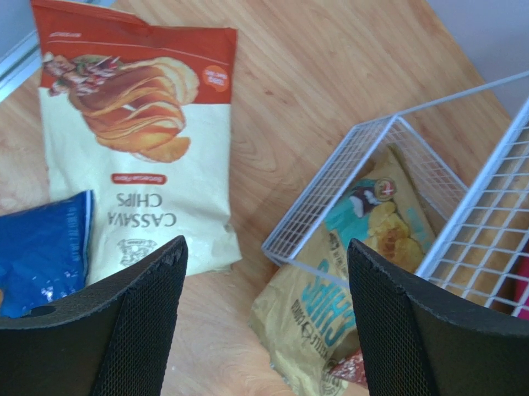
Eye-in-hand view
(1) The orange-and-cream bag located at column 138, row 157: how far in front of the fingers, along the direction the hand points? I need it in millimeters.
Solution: 139 millimeters more.
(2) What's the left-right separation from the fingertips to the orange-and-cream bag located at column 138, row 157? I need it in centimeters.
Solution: It comes to 11.0 centimeters left.
